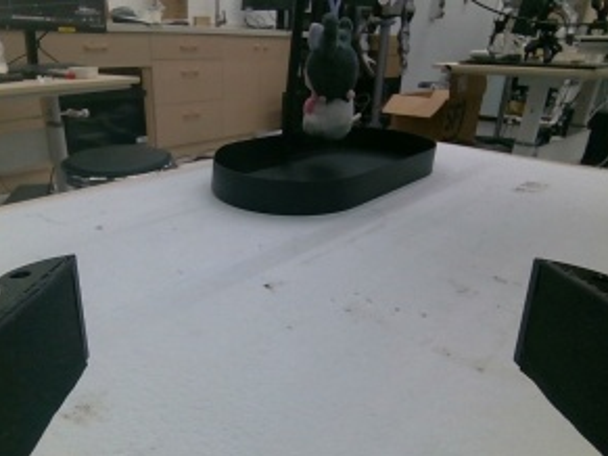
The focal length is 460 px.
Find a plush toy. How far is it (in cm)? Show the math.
Pixel: (331, 67)
Edge pixels: (305, 76), (355, 78)
Span in the image = sqrt((355 - 305)^2 + (78 - 76)^2) = 50 px
Physical span ≈ 5.2 cm
Depth = focal length * physical span / span in the image = 460 * 5.2 / 50 = 47.8 cm
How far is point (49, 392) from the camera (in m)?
0.076
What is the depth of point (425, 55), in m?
3.301
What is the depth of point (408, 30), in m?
3.206
